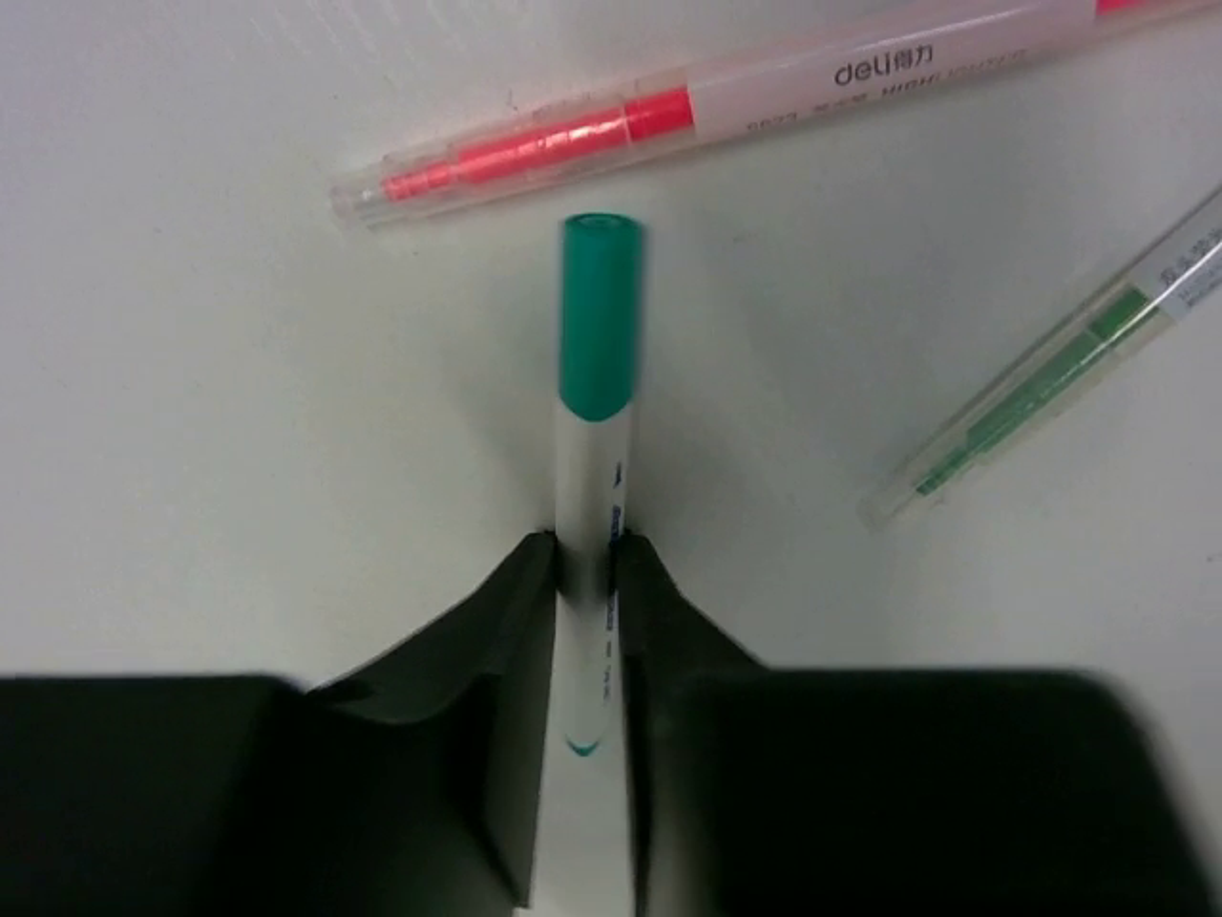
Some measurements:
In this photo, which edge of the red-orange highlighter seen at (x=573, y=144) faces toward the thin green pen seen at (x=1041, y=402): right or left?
right
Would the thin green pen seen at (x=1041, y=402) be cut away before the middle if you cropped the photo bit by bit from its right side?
yes
